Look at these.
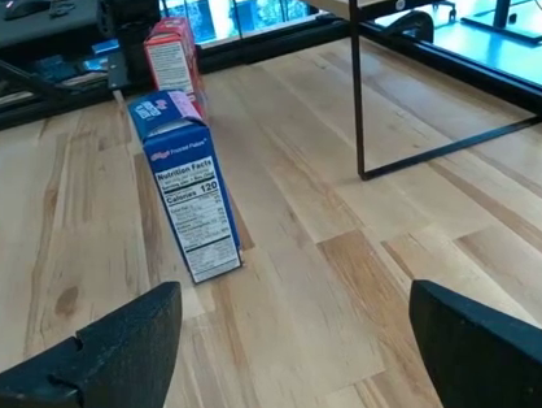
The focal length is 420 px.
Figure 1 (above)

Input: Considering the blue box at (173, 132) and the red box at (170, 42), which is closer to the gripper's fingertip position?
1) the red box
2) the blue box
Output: 2) the blue box
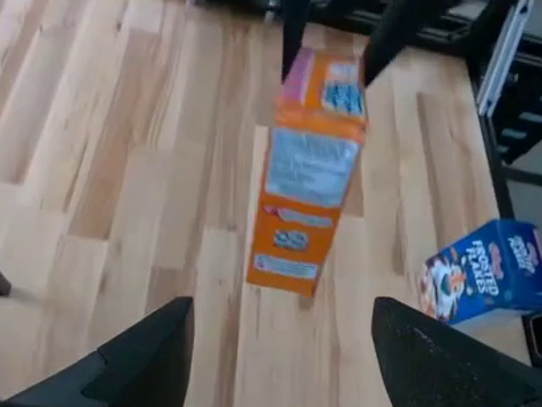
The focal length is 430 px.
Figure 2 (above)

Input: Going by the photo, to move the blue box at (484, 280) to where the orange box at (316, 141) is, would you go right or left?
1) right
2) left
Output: 2) left
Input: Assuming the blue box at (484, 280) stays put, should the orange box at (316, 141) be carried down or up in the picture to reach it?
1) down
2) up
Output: 1) down
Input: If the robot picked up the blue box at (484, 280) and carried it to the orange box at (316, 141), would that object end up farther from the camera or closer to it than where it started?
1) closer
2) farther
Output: 1) closer
